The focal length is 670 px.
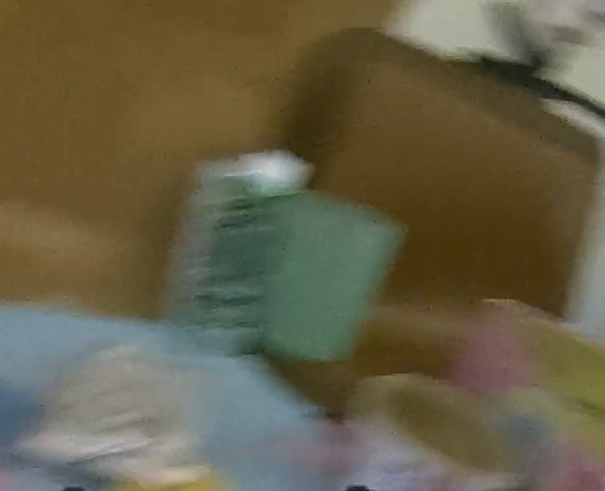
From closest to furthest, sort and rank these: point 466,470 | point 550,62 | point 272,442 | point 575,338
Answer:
1. point 466,470
2. point 272,442
3. point 575,338
4. point 550,62

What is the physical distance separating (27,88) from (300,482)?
27.0 centimetres

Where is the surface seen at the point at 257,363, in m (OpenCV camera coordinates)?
(-0.027, 0.071, 0.392)

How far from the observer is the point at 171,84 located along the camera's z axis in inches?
15.67

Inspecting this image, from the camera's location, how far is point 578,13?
18.78 inches

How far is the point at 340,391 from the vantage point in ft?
1.278

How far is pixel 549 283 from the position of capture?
57.2cm

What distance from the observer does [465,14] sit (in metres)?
0.480

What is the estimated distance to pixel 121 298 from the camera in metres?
0.421

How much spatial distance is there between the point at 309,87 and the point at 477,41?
154 mm

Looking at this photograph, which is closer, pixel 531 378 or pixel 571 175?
pixel 531 378

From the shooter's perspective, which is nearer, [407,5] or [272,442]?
[272,442]

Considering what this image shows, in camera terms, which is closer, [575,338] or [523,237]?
[575,338]

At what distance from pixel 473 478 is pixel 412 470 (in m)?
0.026

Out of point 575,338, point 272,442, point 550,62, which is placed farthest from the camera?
point 550,62

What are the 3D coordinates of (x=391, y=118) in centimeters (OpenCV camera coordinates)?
(6.3, -9.0, 45.6)

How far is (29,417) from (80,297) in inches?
6.23

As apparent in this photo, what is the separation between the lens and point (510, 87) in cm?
50.7

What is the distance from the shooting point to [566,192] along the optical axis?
0.544 metres

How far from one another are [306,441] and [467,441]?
0.291 feet

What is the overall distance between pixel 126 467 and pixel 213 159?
23.3cm

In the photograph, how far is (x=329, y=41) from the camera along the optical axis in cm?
43.3

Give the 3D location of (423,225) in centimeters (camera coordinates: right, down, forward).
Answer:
(9.1, -1.6, 49.3)
